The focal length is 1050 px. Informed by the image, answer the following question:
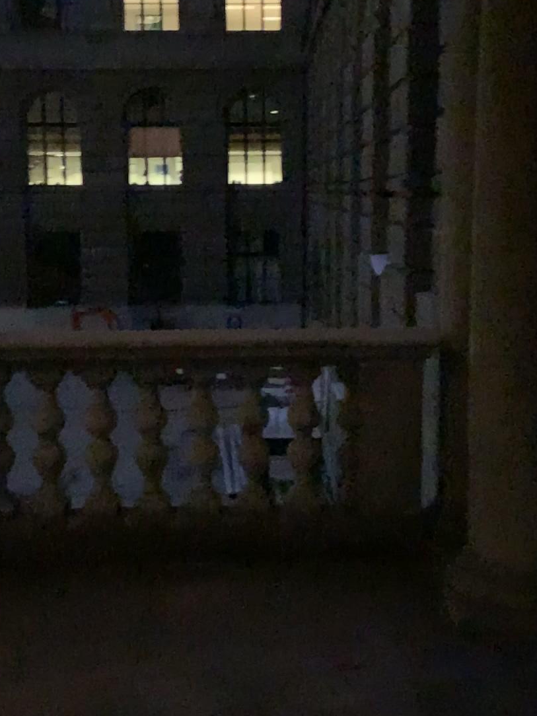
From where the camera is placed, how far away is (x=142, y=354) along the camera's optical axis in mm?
4592

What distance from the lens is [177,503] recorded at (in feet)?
15.5

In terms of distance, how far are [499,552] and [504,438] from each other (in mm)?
431

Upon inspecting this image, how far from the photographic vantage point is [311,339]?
15.0ft

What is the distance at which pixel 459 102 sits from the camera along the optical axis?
165 inches

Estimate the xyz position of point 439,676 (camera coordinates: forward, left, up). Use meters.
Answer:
(3.53, -0.57, -1.06)

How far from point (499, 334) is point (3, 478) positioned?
7.43 ft

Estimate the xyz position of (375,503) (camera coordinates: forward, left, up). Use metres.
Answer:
(4.63, -0.47, -0.64)

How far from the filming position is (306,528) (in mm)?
4675

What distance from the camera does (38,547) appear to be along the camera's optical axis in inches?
184

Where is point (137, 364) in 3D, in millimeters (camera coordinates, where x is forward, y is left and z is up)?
(4633, 574, -29)

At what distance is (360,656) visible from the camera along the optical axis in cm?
369

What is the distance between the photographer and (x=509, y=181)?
3.66 metres

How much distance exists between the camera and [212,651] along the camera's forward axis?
12.3ft
